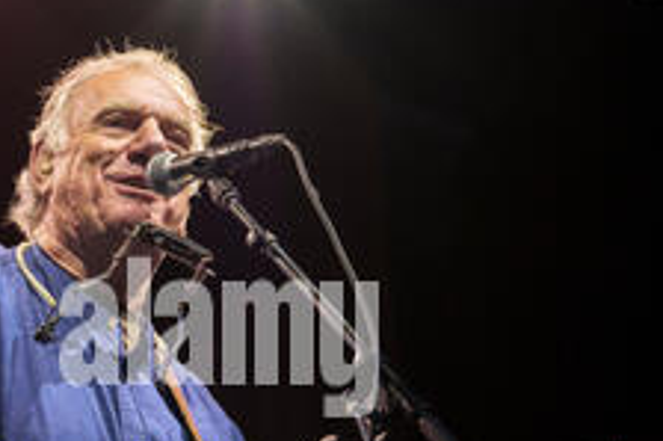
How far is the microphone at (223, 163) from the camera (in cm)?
278.7
